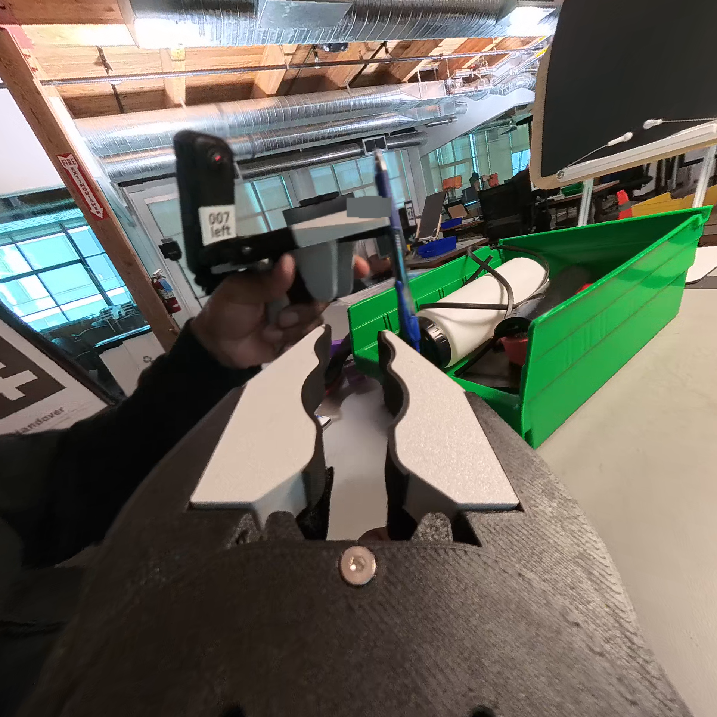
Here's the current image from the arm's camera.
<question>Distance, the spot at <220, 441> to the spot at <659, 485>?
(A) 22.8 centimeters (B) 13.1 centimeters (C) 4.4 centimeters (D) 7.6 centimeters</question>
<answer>A</answer>
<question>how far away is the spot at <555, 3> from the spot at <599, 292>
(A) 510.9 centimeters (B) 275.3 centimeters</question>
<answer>A</answer>
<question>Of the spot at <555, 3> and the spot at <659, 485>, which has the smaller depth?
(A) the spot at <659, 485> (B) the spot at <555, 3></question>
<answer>A</answer>
